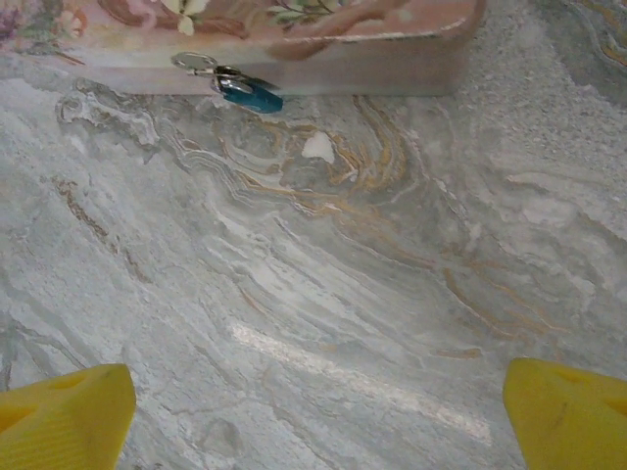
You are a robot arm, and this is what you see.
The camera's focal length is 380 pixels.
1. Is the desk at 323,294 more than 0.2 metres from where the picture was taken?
Yes
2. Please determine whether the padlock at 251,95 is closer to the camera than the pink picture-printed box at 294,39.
No
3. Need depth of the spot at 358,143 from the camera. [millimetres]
Around 231 millimetres
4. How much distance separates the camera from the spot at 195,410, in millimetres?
Around 284 millimetres
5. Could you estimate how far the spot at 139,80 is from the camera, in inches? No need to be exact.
Around 9 inches
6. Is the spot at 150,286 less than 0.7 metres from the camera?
Yes
